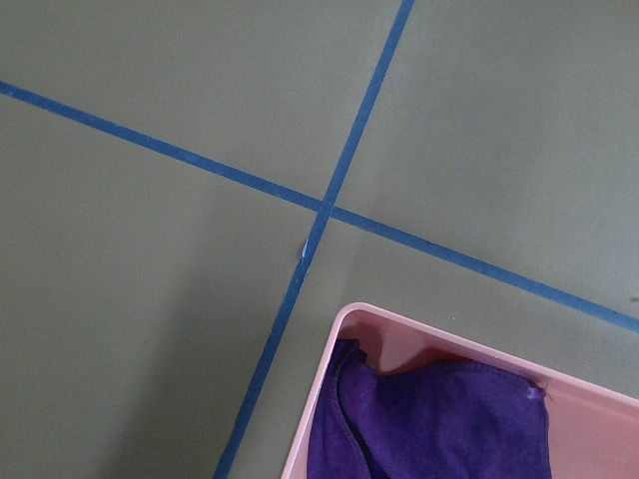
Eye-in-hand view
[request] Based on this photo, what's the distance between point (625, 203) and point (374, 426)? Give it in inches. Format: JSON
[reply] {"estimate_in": 11.1}
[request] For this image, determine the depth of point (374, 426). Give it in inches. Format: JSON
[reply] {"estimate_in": 12.6}
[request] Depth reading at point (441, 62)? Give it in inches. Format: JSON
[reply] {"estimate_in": 16.0}
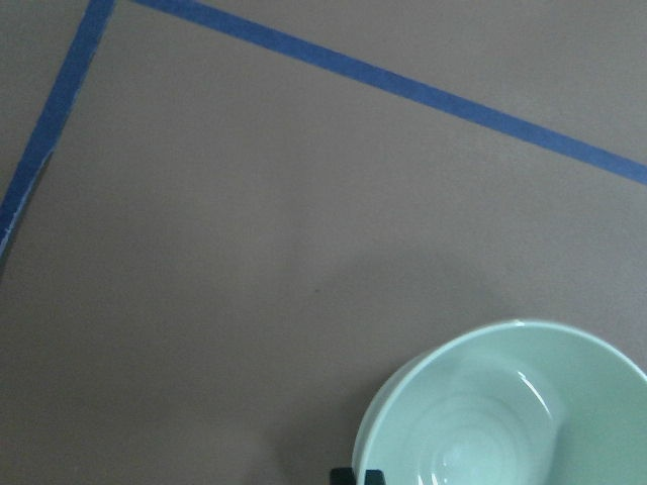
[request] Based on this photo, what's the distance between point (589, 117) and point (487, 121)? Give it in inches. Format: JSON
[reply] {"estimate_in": 2.3}
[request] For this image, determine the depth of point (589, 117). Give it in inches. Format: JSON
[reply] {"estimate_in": 9.5}
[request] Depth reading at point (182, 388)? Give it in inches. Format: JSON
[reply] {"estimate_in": 7.6}
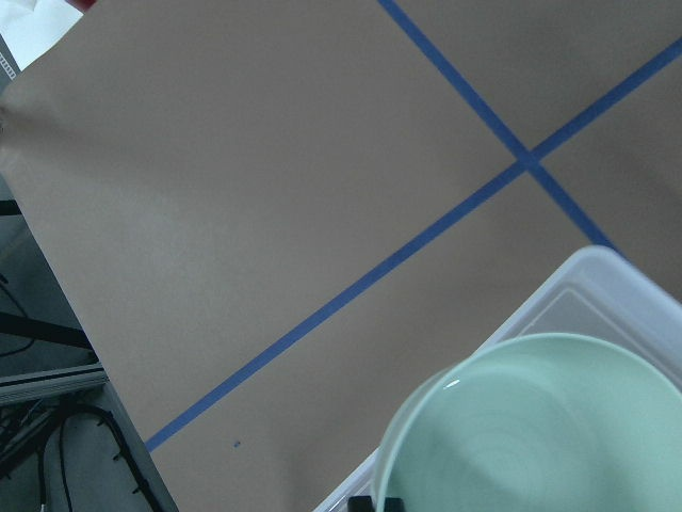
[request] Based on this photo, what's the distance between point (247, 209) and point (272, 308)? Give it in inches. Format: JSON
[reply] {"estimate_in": 3.5}
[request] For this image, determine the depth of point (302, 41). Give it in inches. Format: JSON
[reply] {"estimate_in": 17.1}
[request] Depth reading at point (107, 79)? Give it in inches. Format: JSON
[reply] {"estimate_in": 19.5}
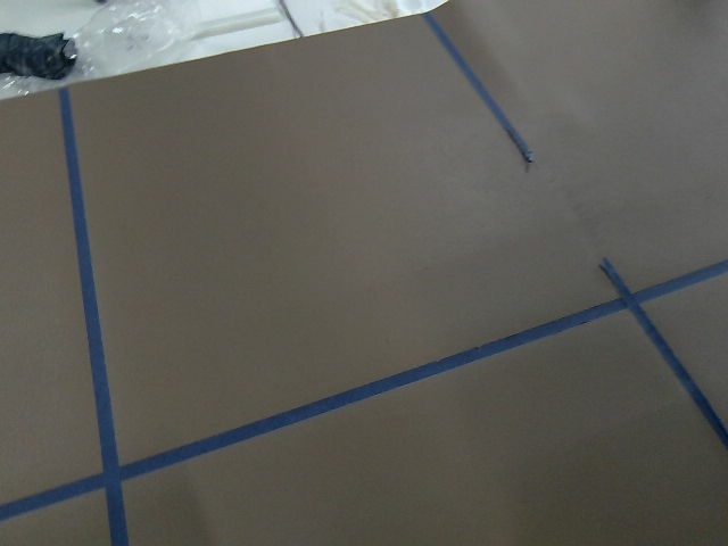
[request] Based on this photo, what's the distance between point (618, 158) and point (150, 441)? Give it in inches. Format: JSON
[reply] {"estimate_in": 18.3}
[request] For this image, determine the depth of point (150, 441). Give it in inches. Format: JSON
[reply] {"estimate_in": 14.0}
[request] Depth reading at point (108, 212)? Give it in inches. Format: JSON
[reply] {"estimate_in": 17.7}
